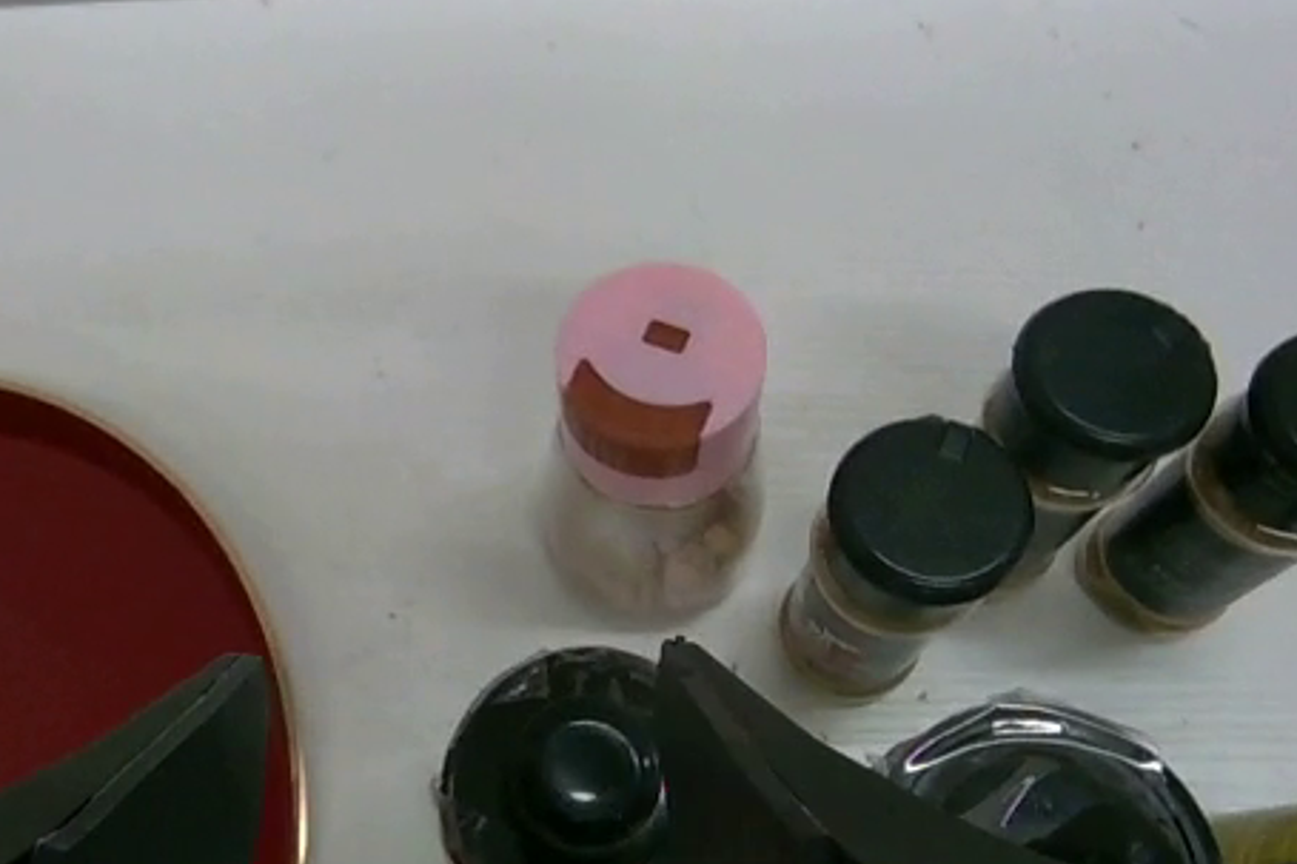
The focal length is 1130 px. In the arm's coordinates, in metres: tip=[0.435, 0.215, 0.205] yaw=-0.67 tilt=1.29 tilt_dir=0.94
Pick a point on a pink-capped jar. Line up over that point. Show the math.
Pink-capped jar: pixel (662, 434)
Going straight down, the gripper lands at: (509, 761)
Gap right in the picture ≈ 0.032 m
Gap up in the picture ≈ 0.071 m
Picture right, in the arm's axes = (cos(yaw), sin(yaw)) = (cos(-0.67), sin(-0.67)) = (0.784, -0.621)
Picture up, in the arm's axes = (-sin(yaw), cos(yaw)) = (0.621, 0.784)
Move = gap right · picture right + gap up · picture up = 0.032 · (0.784, -0.621) + 0.071 · (0.621, 0.784) = (0.069, 0.036) m
Target = tip + move = (0.435, 0.215) + (0.069, 0.036) = (0.504, 0.251) m
Length of the move = √(0.069² + 0.036²) = 0.078 m
Lined up before the move (within 0.02 m)? 0.078 ≥ 0.02, so no
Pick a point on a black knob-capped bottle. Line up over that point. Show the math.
Black knob-capped bottle: pixel (565, 796)
Going straight down, the gripper lands at: (509, 761)
Gap right in the picture ≈ 0.011 m
Gap up in the picture ≈ -0.011 m
Picture right, in the arm's axes = (cos(yaw), sin(yaw)) = (cos(-0.67), sin(-0.67)) = (0.784, -0.621)
Picture up, in the arm's axes = (-sin(yaw), cos(yaw)) = (0.621, 0.784)
Move = gap right · picture right + gap up · picture up = 0.011 · (0.784, -0.621) + (-0.011) · (0.621, 0.784) = (0.002, -0.015) m
Target = tip + move = (0.435, 0.215) + (0.002, -0.015) = (0.437, 0.200) m
Length of the move = √(0.002² + (-0.015)²) = 0.015 m
Lined up before the move (within 0.02 m)? 0.015 < 0.02, so yes
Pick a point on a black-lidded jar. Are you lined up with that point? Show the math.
Black-lidded jar: pixel (930, 514)
Going straight down, the gripper lands at: (509, 761)
Gap right in the picture ≈ 0.084 m
Gap up in the picture ≈ 0.050 m
Picture right, in the arm's axes = (cos(yaw), sin(yaw)) = (cos(-0.67), sin(-0.67)) = (0.784, -0.621)
Picture up, in the arm's axes = (-sin(yaw), cos(yaw)) = (0.621, 0.784)
Move = gap right · picture right + gap up · picture up = 0.084 · (0.784, -0.621) + 0.050 · (0.621, 0.784) = (0.097, -0.013) m
Target = tip + move = (0.435, 0.215) + (0.097, -0.013) = (0.532, 0.202) m
Length of the move = √(0.097² + (-0.013)²) = 0.098 m
Lined up (within 0.02 m)? 0.098 ≥ 0.02, so no
